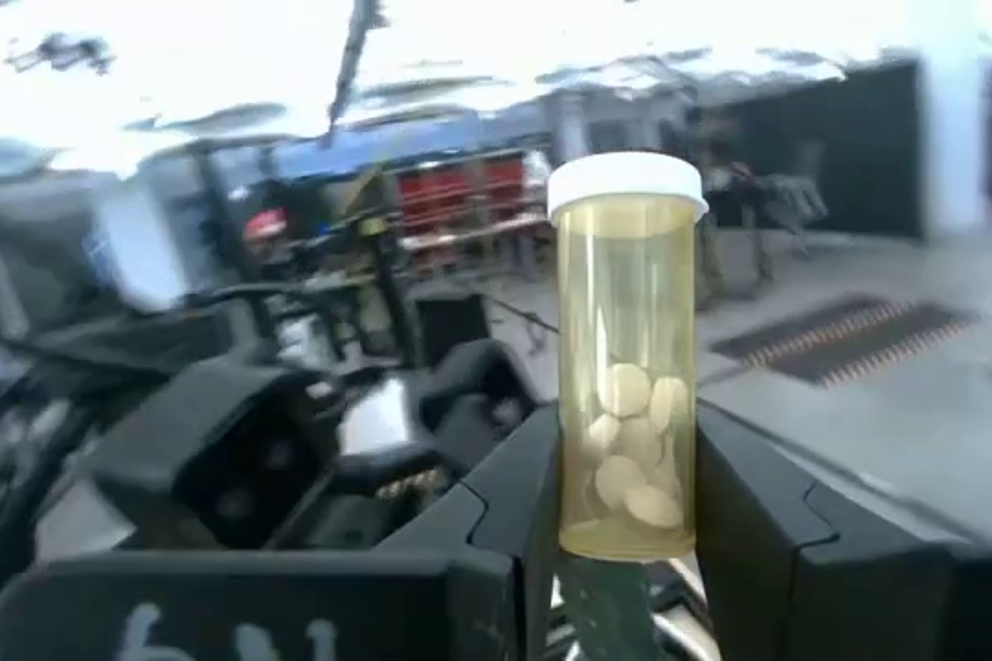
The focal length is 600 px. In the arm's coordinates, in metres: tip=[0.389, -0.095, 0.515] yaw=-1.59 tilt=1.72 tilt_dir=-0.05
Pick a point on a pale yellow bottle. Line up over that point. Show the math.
Pale yellow bottle: at (627, 204)
Where the gripper would land: (617, 433)
Gap right in the image ≈ 0.008 m
Gap up in the image ≈ -0.008 m (measured in the arm's xy plane; from this camera angle, the point appears above the landing spot)
Image right, in the arm's axes = (cos(yaw), sin(yaw)) = (cos(-1.59), sin(-1.59)) = (-0.019, -1.000)
Image up, in the arm's axes = (-sin(yaw), cos(yaw)) = (1.000, -0.019)
Move = gap right × image right + gap up × image up = 0.008 × (-0.019, -1.000) + (-0.008) × (1.000, -0.019) = (-0.008, -0.008) m
Goal = tip + move = (0.389, -0.095) + (-0.008, -0.008) = (0.381, -0.103) m
Length of the move = √((-0.008)² + (-0.008)²) = 0.011 m
Lined up to begin with (within 0.02 m)? 0.011 < 0.02, so yes
